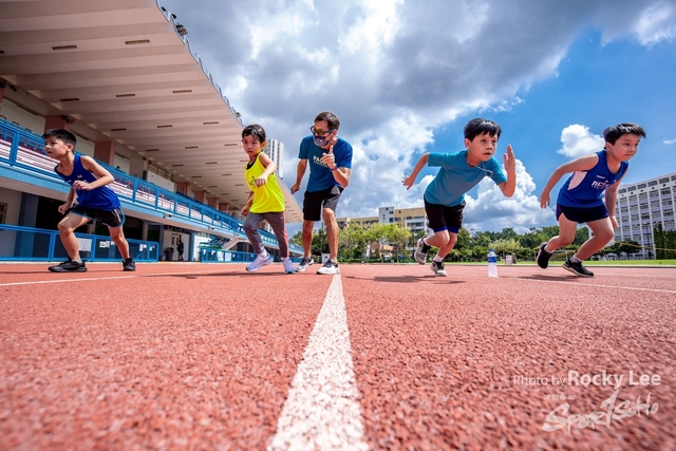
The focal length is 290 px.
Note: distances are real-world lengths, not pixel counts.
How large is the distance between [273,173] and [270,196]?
339 mm

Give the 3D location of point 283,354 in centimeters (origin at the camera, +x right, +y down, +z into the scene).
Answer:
(-14, 34, 77)

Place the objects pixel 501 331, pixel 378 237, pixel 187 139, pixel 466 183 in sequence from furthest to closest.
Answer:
pixel 378 237
pixel 187 139
pixel 466 183
pixel 501 331

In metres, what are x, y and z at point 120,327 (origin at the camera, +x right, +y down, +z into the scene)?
(-0.77, 0.36, 1.04)

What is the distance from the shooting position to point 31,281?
8.38 ft

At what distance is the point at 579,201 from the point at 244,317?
4.67 m

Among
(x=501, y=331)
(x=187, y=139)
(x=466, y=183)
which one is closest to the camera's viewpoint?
(x=501, y=331)

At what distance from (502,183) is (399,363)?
369 cm

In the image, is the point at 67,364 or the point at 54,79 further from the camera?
the point at 54,79

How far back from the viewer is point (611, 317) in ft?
4.14

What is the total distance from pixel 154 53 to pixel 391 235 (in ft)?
175

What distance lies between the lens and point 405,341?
905mm

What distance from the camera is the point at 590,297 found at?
6.22 feet

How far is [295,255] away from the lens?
5719 centimetres

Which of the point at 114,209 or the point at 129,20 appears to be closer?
the point at 114,209

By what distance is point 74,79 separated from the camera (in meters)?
11.2

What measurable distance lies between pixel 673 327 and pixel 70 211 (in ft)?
17.9

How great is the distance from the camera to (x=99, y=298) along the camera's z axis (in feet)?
5.54

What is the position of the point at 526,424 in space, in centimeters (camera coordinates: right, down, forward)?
(31, 33, 48)

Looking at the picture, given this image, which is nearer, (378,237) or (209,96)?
(209,96)

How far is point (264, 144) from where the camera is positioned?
4.34 metres

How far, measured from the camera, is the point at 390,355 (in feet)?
2.56

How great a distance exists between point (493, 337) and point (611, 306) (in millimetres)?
1079
